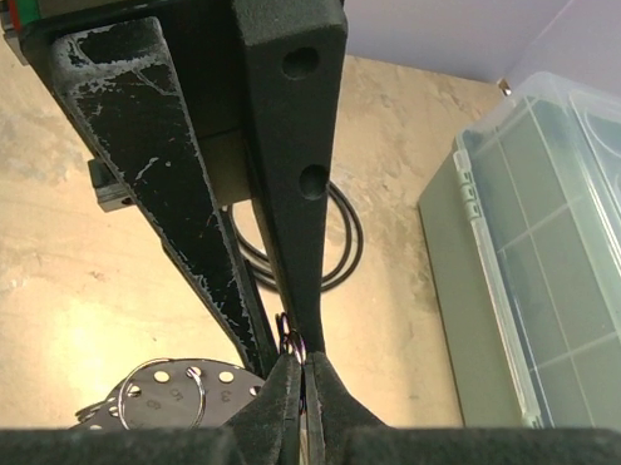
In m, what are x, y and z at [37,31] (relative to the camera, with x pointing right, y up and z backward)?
(-0.050, 0.036, -0.099)

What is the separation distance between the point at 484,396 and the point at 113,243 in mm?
354

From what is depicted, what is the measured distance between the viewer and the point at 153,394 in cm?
14.6

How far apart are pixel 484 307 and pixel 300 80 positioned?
1.396ft

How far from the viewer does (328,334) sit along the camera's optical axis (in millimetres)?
512

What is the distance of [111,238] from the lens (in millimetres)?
477

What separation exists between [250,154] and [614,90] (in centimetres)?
75.9

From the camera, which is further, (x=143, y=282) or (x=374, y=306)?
(x=374, y=306)

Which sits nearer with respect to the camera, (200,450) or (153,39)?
(200,450)

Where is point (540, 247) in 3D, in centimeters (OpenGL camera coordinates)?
(19.1, -1.3, -45.2)

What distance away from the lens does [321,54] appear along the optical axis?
10.9 centimetres

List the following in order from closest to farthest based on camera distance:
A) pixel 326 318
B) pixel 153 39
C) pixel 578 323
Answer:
pixel 153 39
pixel 578 323
pixel 326 318

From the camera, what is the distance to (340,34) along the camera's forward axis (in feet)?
0.349

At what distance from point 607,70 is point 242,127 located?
77.5 centimetres

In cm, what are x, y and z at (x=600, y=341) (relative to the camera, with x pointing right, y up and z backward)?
(20.9, -7.9, -38.9)

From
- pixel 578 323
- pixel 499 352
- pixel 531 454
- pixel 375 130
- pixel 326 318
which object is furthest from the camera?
pixel 375 130

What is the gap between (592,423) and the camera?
0.380m

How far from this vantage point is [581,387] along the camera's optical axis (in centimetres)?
39.3

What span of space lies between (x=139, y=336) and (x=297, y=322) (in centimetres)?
32.6

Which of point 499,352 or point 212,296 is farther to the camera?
point 499,352

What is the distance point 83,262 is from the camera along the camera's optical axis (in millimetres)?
456

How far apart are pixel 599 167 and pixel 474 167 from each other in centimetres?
12.6

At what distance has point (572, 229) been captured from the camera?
0.429 metres
